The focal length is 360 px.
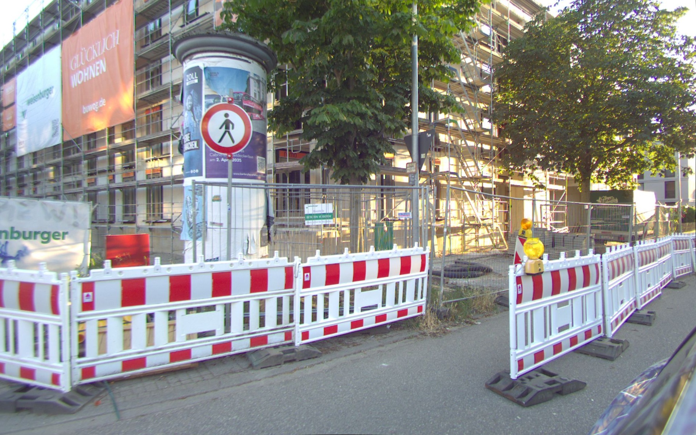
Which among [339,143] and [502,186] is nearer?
[339,143]

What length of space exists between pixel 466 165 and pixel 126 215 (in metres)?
18.3

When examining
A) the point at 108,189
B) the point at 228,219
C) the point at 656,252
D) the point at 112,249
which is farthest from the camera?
the point at 108,189

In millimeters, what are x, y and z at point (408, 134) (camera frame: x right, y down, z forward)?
(1245, -1450, 6889)

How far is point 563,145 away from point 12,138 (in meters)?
42.3

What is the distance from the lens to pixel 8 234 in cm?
755

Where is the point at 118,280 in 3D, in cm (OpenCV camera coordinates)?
(-516, 147, 826)

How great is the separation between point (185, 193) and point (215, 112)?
6.74ft

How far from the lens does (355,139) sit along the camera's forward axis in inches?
297

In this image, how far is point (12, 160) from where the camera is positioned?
32060 mm

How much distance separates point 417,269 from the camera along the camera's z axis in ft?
34.4

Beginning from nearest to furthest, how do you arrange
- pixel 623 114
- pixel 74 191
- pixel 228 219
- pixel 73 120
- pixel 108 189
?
1. pixel 228 219
2. pixel 623 114
3. pixel 108 189
4. pixel 73 120
5. pixel 74 191

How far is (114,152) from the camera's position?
799 inches

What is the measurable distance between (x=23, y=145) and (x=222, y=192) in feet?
103

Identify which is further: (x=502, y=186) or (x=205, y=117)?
(x=502, y=186)

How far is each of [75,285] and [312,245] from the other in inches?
265

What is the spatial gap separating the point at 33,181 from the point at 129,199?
1584 cm

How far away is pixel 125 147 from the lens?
63.1ft

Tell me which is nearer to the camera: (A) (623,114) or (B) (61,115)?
(A) (623,114)

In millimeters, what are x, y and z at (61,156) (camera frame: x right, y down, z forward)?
(-17660, -3423, 22512)

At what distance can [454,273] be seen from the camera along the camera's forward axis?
30.7 ft

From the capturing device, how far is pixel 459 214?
17.5 meters

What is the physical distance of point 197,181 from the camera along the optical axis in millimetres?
4690
